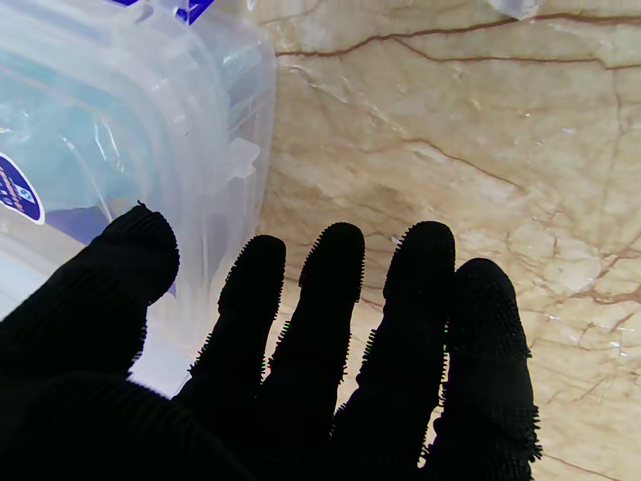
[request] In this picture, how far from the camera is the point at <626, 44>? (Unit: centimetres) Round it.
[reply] The z-distance from the camera to the point at <626, 44> is 11 cm.
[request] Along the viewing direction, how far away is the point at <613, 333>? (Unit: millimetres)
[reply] Measured from the camera, the point at <613, 333> is 164 mm away.
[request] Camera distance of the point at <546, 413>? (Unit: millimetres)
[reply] The point at <546, 413> is at a depth of 210 mm.
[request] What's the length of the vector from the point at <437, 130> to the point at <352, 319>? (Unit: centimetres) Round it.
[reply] From the point at <437, 130> to the point at <352, 319> it is 12 cm.
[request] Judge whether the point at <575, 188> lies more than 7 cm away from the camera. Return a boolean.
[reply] True
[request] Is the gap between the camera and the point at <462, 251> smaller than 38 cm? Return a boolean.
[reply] True
